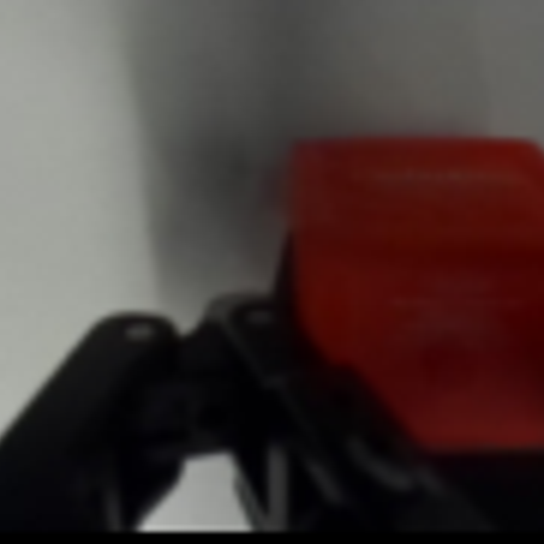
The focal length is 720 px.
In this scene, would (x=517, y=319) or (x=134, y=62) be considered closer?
(x=517, y=319)

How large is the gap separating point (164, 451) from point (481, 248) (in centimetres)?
5.6

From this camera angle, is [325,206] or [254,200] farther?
[254,200]

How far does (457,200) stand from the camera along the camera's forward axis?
5.02 inches

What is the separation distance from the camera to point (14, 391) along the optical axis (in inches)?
7.65

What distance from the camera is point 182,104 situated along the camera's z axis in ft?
0.541

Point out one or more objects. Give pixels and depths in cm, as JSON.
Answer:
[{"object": "red cube", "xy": [457, 272], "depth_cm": 11.1}]

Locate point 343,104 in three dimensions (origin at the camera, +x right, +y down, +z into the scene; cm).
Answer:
(1.7, -3.9, 16.2)

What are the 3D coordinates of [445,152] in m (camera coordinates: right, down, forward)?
(0.038, -0.026, 0.155)

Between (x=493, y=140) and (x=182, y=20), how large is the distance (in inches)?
3.00

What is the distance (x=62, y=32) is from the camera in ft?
0.526

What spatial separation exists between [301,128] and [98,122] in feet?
0.156

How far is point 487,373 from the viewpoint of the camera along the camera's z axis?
117mm

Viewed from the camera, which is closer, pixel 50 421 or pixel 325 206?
pixel 50 421

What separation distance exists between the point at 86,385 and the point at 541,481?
0.194ft

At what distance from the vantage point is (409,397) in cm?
11.8

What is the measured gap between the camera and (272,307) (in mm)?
121

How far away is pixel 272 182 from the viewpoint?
6.71 inches
